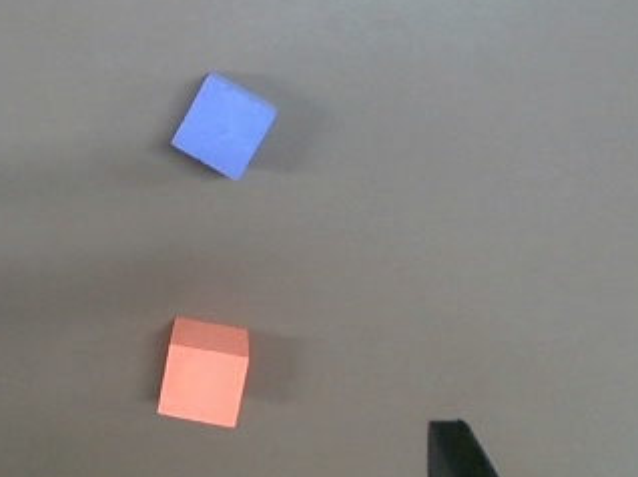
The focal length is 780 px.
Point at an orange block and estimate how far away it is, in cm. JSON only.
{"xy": [207, 375], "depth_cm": 60.4}
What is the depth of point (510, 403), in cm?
66.5
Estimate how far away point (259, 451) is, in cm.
67.3
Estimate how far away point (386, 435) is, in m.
0.670
